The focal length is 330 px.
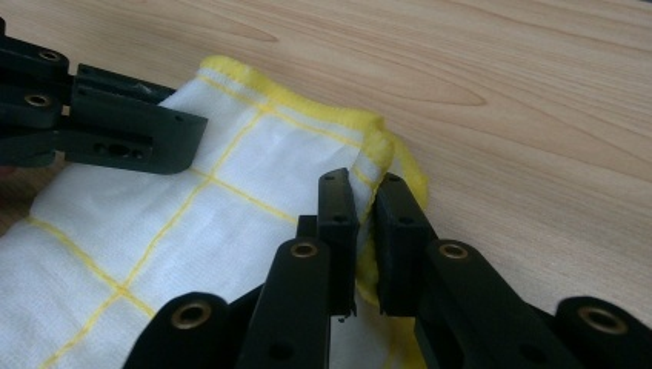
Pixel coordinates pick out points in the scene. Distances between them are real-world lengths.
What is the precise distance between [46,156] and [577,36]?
195mm

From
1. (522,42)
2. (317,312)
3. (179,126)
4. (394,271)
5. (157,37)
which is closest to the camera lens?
(317,312)

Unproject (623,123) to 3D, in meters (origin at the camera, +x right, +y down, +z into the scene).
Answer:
(0.105, -0.022, 0.117)

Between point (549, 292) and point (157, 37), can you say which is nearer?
point (549, 292)

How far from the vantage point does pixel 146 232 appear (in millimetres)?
101

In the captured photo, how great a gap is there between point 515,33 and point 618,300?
0.109 meters

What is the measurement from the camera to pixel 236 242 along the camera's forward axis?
0.096 metres

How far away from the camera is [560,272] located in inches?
3.86

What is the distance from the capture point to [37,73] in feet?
0.322

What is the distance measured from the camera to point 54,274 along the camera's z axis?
0.098 metres

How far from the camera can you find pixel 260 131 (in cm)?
11.7

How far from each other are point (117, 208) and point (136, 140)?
0.030 m

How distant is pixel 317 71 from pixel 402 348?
113 mm

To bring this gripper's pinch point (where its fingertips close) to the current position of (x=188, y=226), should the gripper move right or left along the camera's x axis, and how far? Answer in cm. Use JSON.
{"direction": "left", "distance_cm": 5.0}

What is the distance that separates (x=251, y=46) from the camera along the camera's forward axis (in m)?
0.159

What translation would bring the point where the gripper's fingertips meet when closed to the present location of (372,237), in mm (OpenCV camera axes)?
(4, 6, -23)

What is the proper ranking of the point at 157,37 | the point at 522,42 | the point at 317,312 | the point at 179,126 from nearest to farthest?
the point at 317,312
the point at 179,126
the point at 522,42
the point at 157,37

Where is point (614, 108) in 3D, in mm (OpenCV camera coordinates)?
(105, -28, 120)

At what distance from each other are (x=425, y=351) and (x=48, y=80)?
12.6cm

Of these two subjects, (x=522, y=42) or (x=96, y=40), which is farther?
(x=96, y=40)

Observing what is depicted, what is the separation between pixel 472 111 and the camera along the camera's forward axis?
12.7cm

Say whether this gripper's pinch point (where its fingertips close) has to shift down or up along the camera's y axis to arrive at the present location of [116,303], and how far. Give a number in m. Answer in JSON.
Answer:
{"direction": "down", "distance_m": 0.025}

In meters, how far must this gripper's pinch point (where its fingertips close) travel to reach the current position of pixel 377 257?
0.029

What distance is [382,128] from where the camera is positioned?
122 mm

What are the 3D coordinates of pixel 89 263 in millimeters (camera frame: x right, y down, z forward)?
(-70, 23, 99)

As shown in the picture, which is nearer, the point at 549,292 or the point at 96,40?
the point at 549,292

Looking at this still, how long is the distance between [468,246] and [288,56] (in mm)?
118
